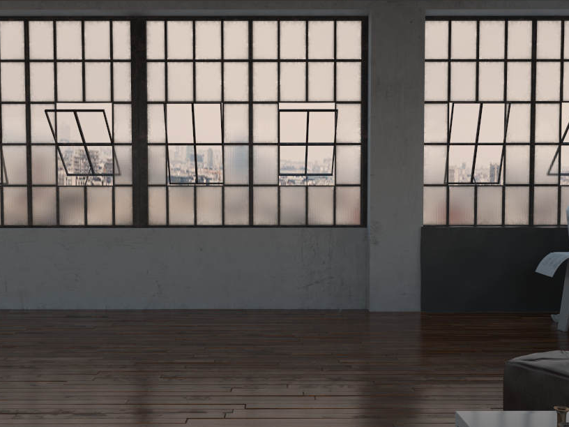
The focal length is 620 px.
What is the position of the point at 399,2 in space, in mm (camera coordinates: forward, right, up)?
(6526, 1201, 2192)

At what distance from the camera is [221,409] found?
3.36 metres

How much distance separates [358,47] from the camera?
679 centimetres

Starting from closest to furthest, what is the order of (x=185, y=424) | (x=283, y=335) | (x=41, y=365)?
(x=185, y=424) → (x=41, y=365) → (x=283, y=335)

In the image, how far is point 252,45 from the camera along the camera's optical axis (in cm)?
676

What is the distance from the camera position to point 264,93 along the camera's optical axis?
22.3 feet

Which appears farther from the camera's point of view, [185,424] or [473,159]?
[473,159]

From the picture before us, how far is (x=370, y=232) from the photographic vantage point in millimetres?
6547

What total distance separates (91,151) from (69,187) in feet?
1.53

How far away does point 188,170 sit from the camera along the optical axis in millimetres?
6890

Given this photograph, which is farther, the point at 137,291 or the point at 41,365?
the point at 137,291

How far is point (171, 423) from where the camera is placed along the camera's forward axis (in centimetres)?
314

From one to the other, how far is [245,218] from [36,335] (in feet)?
8.13

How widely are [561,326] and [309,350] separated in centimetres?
242

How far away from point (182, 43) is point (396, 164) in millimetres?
2653

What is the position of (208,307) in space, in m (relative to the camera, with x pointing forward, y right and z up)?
(6.72, -0.83, -1.03)

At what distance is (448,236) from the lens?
6.54 metres

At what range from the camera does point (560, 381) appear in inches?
104

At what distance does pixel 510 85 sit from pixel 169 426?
5.39m

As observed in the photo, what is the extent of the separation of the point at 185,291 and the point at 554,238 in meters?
3.98

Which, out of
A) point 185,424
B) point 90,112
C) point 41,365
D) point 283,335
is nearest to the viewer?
point 185,424

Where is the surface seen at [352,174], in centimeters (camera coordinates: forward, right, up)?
(680, 75, 43)
